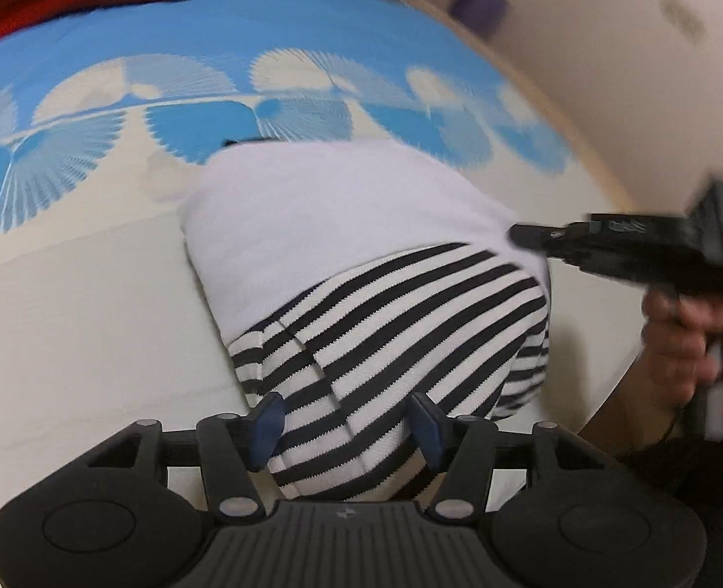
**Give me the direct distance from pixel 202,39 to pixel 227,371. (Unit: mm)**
578 millimetres

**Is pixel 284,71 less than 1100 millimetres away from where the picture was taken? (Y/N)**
Y

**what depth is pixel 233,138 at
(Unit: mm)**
372 millimetres

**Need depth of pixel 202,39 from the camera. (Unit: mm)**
476 millimetres

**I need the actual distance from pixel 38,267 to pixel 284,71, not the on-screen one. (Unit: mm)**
456 millimetres

